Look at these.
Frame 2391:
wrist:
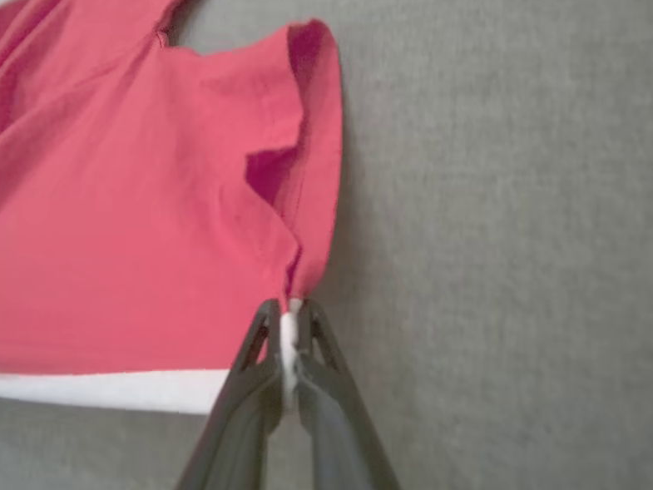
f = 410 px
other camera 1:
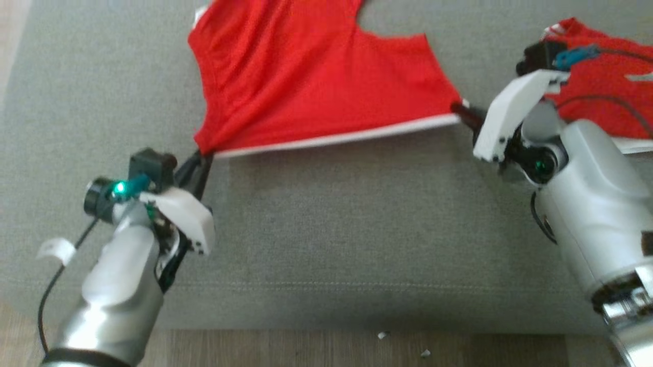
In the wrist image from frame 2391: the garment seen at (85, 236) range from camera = 18.0 centimeters
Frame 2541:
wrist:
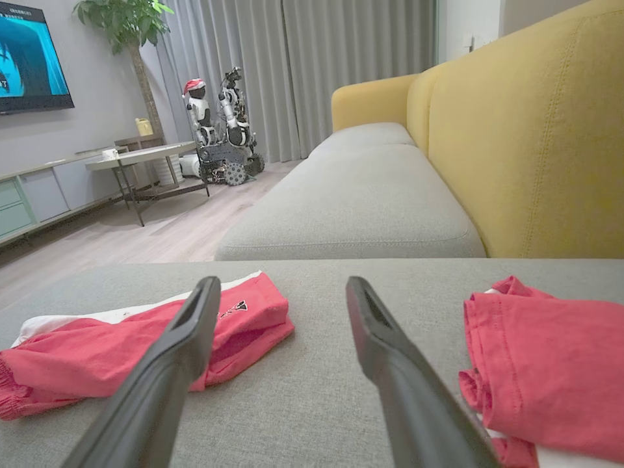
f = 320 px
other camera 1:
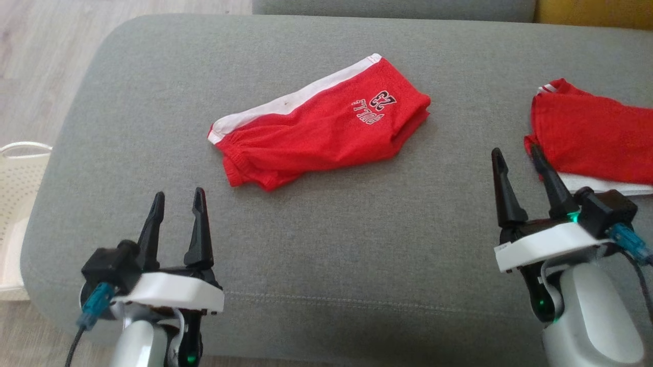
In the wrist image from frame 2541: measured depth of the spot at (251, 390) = 25.5 centimeters
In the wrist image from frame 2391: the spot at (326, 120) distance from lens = 15.1 centimeters
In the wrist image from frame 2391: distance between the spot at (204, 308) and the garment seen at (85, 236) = 8.0 centimeters
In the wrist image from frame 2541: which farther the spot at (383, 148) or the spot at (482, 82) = the spot at (383, 148)
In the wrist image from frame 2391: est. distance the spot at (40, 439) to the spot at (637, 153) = 23.1 centimeters
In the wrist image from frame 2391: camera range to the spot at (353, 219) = 13.8 centimeters
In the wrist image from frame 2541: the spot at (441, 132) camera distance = 116.6 centimeters
